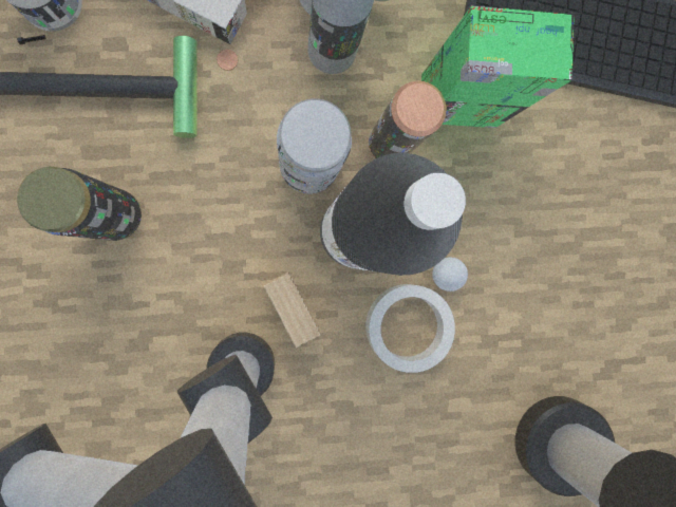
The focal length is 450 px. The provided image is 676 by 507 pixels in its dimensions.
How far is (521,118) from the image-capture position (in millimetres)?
581

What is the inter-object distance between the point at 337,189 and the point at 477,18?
0.763ft

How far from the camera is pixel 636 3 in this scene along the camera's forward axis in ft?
1.905

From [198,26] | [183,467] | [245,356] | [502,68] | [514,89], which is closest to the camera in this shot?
[183,467]

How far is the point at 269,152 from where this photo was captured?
547 millimetres

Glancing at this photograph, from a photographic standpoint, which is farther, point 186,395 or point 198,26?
point 198,26

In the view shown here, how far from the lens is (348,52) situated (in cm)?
50.3

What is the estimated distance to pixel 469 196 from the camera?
573mm

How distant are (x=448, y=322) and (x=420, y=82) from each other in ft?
0.898

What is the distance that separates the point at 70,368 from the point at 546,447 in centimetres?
56.8

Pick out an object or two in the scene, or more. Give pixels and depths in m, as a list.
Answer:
- can (408, 119): 0.428 m
- block (292, 310): 0.502 m
- jar (313, 145): 0.413 m
- keyboard (649, 49): 0.584 m

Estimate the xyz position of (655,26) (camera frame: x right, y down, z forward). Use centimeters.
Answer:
(39.8, -28.4, 58.3)

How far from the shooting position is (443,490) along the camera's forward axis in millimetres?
567

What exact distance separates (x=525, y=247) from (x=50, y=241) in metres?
0.576

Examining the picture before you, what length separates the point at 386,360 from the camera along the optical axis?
0.536m

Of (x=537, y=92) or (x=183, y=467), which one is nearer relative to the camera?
(x=183, y=467)

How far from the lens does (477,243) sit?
0.574 m

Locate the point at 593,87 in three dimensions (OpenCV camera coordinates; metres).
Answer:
(0.321, -0.210, 0.583)
